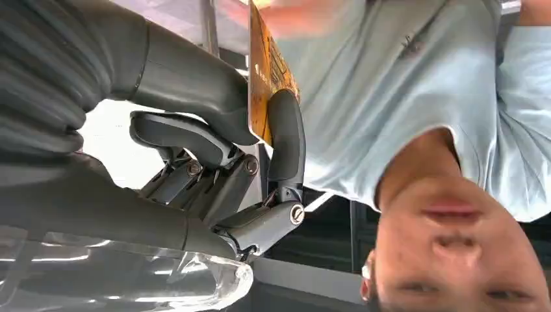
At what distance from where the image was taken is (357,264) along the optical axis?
3.166m

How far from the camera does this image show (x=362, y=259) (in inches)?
125.64
